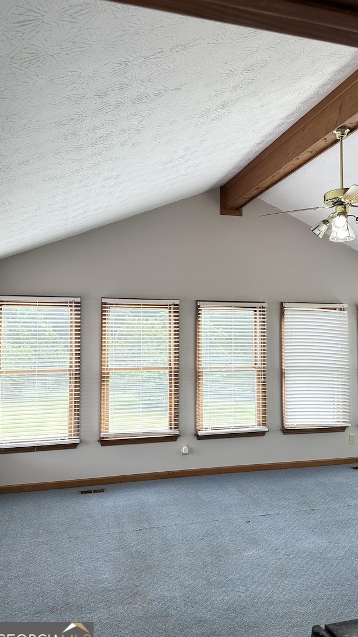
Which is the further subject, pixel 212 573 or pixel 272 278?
pixel 272 278

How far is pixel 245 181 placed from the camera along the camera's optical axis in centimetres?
500

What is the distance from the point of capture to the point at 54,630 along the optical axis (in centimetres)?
247

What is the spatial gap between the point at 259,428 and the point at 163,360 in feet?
4.93

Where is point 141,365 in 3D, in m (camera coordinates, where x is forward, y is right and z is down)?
(5.29, -0.44, 0.55)

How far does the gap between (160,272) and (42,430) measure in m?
2.23

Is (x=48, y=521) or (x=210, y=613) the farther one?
(x=48, y=521)

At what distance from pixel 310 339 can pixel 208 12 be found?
5.18 meters

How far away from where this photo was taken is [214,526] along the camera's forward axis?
157 inches

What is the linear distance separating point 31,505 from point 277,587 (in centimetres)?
256

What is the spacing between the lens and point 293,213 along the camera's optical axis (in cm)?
600

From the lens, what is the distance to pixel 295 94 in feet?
10.4

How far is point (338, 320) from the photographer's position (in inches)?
239

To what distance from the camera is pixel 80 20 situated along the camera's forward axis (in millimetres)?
1368

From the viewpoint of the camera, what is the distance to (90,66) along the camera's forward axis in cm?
163

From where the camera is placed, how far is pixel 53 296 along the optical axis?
5.04m

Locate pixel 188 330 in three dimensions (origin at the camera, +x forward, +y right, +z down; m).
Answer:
(5.55, 0.11, 0.15)

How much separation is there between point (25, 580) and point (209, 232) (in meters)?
4.11

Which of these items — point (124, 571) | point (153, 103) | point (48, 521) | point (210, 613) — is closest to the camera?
point (153, 103)

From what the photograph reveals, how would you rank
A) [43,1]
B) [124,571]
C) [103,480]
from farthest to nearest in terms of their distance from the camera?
[103,480], [124,571], [43,1]

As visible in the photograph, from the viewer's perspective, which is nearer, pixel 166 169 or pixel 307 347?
pixel 166 169

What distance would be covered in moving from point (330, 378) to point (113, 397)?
286 centimetres

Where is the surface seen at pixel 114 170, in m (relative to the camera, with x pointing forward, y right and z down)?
(3.11, -0.44, -1.01)
